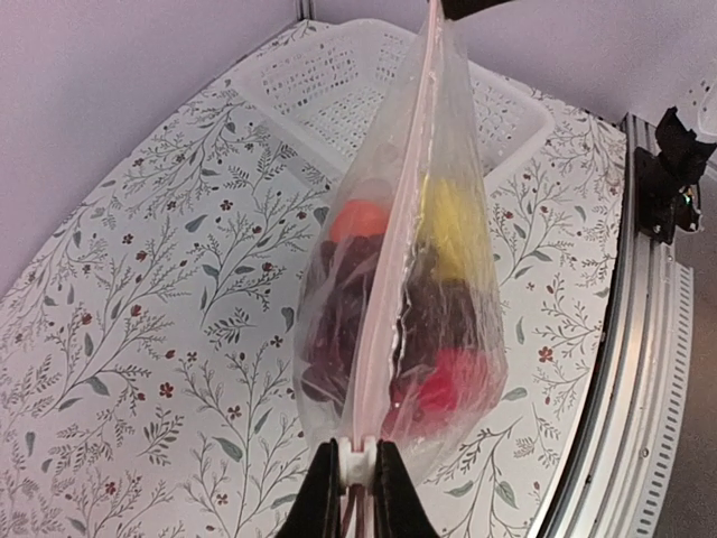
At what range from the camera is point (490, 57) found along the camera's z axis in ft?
2.14

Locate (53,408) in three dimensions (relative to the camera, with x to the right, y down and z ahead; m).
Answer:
(-0.351, 0.167, 0.326)

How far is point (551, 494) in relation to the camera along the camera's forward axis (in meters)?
0.29

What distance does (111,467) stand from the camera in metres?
0.30

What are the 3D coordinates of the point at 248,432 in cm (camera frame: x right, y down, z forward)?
(-10.1, 15.8, 32.8)

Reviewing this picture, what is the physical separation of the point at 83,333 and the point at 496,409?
1.536 ft

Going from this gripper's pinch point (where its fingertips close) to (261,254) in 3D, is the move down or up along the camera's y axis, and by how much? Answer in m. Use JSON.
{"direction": "up", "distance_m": 0.062}

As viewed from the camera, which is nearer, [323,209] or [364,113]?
[323,209]

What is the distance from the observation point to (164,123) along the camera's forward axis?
55.2 centimetres

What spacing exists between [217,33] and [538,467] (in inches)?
31.64

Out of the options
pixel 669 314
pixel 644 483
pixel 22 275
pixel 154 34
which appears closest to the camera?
pixel 644 483

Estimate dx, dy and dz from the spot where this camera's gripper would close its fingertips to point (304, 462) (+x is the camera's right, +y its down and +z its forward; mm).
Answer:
(-47, 129, 222)

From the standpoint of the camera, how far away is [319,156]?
0.38 meters

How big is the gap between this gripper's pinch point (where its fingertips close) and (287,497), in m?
0.27

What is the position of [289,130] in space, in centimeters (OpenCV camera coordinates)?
(-6.9, -14.2, 38.5)

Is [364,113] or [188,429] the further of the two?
[364,113]

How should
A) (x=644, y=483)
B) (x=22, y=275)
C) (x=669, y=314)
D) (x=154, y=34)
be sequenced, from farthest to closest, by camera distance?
1. (x=154, y=34)
2. (x=22, y=275)
3. (x=669, y=314)
4. (x=644, y=483)

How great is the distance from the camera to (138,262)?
16.57 inches

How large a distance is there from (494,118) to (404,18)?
380mm

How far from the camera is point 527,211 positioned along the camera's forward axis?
17.87 inches

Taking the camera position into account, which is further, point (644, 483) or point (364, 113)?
point (364, 113)

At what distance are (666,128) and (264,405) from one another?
0.60 m

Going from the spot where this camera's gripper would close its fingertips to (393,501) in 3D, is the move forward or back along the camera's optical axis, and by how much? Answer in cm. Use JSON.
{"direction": "back", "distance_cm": 2.8}

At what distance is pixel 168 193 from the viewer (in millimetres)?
474

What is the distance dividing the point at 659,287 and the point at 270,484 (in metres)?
0.52

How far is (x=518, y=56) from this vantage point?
24.42 inches

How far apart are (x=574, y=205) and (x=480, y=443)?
337 millimetres
